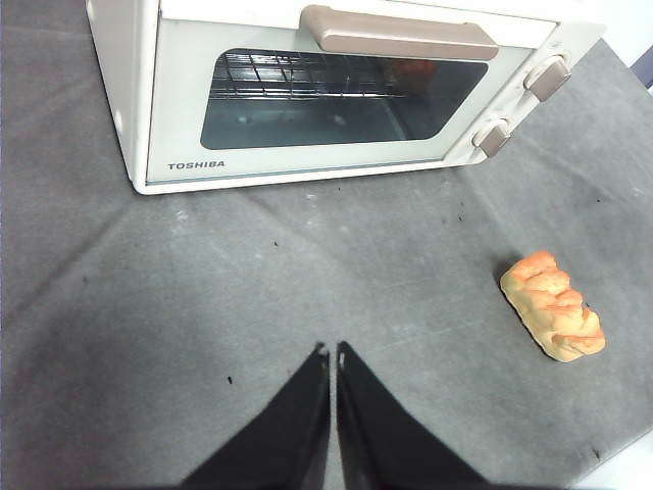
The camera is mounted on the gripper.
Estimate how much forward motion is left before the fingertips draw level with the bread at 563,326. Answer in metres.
0.247m
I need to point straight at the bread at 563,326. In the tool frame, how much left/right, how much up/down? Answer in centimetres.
right by 20.3cm; down by 14.0cm
